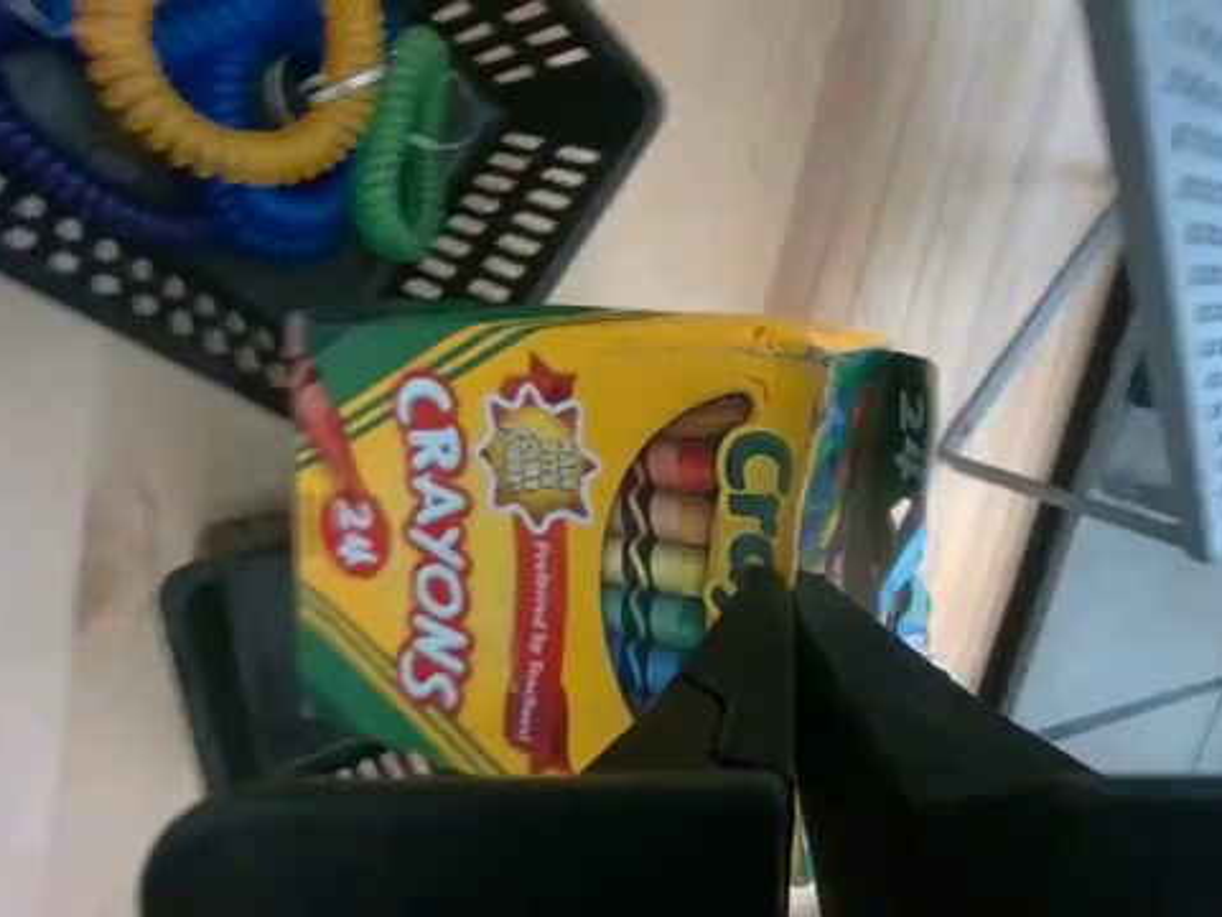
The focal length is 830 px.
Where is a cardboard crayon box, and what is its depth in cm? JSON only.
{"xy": [561, 459], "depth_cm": 11.2}
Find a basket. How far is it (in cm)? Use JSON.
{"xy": [566, 100], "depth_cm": 20.0}
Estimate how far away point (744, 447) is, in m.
0.10
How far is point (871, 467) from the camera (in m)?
0.12
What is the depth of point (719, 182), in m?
0.28
